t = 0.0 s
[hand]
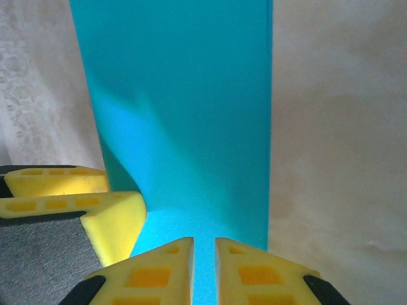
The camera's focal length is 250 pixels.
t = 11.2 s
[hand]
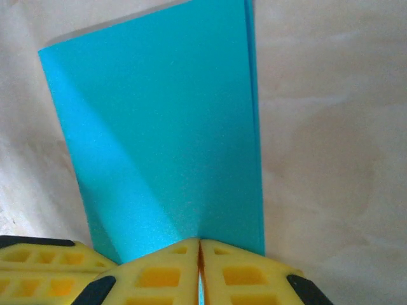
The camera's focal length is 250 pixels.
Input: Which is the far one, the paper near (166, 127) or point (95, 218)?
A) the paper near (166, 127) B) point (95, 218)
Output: B) point (95, 218)
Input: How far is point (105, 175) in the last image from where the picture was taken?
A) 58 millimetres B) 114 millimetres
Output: B) 114 millimetres
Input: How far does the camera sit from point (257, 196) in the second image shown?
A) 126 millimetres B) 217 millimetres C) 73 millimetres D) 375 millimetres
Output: C) 73 millimetres
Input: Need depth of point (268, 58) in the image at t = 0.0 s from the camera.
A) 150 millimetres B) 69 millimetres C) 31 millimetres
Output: B) 69 millimetres
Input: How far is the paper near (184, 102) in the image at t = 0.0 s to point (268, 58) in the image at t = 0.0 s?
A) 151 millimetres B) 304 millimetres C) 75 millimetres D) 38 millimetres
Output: D) 38 millimetres
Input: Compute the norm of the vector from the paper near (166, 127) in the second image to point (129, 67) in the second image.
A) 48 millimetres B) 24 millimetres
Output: B) 24 millimetres
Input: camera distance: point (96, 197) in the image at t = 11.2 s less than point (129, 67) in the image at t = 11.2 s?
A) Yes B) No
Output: B) No
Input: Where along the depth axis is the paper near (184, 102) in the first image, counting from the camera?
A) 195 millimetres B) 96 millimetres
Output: B) 96 millimetres
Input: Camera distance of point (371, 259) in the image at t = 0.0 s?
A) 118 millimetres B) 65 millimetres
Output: B) 65 millimetres
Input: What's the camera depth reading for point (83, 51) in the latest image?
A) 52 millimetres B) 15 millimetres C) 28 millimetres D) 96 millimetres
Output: D) 96 millimetres
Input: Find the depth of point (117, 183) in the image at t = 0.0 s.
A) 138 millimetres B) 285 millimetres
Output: A) 138 millimetres
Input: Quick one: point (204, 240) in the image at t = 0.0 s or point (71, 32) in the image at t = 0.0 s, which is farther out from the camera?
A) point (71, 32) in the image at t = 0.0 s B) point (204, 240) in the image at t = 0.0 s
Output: A) point (71, 32) in the image at t = 0.0 s
